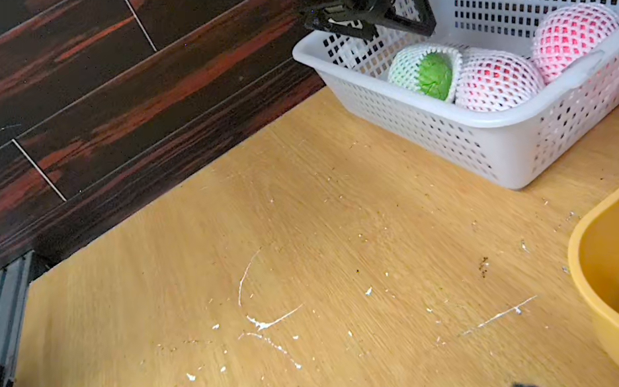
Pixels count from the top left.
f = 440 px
Checking: how far is pixel column 139, row 56 from my camera right now (inches)?
Answer:
25.3in
Checking: how far is pixel column 573, row 252 from my camera right now (inches)?
Answer:
10.3in
Checking: how far is pixel column 118, row 252 from my camera right now (inches)?
Answer:
23.3in
Checking: how far is pixel column 430, row 208 from my camera right now (inches)?
Answer:
16.7in
Checking: how far is pixel column 166, row 107 from my camera right now (inches)?
Answer:
27.2in
Checking: how far is pixel column 357, row 87 from my camera right now (inches)?
Answer:
17.3in
How far back from the lens is pixel column 381, row 15 (inches)?
Answer:
14.7in
What's the as-the-crow-flies distance from pixel column 430, row 208 to pixel column 357, row 87 (inches)?
Answer:
5.2in
